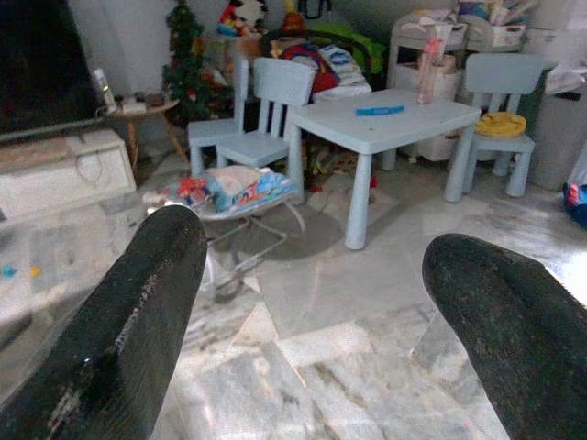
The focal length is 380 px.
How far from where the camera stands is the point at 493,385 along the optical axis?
0.079m

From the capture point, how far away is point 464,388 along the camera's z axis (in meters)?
0.970

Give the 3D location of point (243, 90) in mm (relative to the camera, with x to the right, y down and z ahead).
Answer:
(-229, -568, 1617)

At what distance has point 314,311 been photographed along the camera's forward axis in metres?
1.178

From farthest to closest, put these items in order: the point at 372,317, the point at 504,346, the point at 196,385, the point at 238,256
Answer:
1. the point at 238,256
2. the point at 372,317
3. the point at 196,385
4. the point at 504,346

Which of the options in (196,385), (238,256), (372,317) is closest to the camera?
(196,385)

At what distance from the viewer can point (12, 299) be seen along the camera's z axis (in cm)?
122.1

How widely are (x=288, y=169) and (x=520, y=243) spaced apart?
98.6cm

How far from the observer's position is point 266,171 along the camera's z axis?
4.432ft

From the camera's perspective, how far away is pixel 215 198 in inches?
57.78

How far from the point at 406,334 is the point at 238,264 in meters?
0.620

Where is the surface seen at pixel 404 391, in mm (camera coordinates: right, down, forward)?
(278, 441, 960)

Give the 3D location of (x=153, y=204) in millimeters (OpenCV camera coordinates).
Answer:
(-507, -57, 1324)

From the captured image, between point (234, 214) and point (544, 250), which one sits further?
point (544, 250)

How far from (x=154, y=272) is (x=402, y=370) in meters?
1.062

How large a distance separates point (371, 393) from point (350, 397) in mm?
56

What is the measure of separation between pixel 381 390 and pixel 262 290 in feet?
1.590

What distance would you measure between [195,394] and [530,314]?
1.027m

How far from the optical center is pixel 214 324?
1131 mm

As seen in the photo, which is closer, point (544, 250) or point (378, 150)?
point (378, 150)

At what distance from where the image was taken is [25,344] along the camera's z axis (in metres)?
1.080

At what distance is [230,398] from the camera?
0.945 meters

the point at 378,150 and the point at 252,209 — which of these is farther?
the point at 378,150
